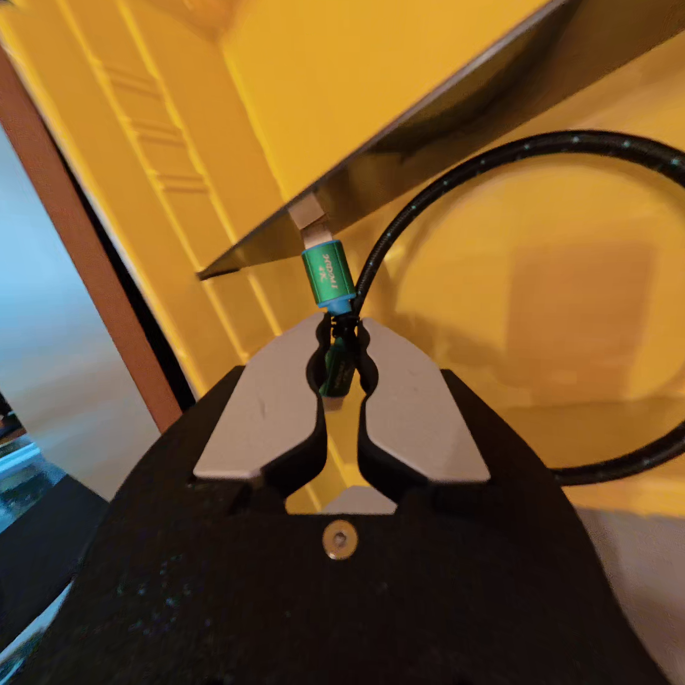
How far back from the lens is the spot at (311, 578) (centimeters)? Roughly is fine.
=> I'd estimate 4 cm.
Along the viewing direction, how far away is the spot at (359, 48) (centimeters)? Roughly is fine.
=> Roughly 14 cm.
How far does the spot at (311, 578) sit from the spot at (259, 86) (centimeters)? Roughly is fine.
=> It's about 23 cm.
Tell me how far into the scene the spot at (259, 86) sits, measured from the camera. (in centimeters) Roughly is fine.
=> 17 cm, roughly.
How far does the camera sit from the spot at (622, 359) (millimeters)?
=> Somewhere near 128 mm.
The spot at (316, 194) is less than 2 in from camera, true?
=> No.
